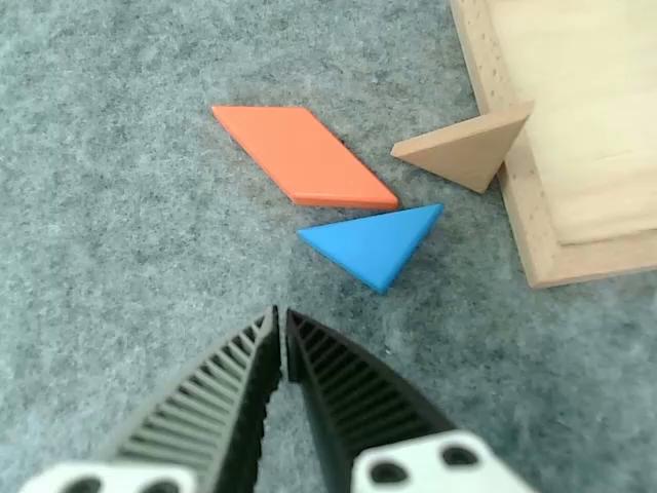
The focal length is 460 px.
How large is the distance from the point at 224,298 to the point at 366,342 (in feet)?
0.165

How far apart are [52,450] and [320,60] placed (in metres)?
0.163

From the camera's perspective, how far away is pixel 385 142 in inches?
6.55

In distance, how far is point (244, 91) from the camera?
17.7 centimetres

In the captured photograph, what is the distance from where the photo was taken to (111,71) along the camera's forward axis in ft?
0.606

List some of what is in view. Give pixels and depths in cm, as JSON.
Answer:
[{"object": "blue triangle", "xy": [376, 242], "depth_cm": 14.7}]

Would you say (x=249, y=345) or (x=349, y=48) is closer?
(x=249, y=345)

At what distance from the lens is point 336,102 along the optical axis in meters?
0.172

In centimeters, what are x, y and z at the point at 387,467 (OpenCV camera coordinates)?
(0.9, 3.4, 7.2)

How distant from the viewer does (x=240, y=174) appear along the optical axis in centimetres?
16.8

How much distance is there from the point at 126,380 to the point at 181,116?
3.81 inches

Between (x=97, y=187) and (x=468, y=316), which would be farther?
(x=97, y=187)

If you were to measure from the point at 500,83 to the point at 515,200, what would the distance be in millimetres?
42

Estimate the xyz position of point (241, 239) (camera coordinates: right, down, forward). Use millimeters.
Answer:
(-29, -3, 162)

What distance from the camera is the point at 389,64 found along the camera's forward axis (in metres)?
0.175

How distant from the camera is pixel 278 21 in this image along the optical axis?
0.184m

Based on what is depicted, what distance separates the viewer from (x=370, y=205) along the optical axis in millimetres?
156

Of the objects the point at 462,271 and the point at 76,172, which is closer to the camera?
the point at 462,271
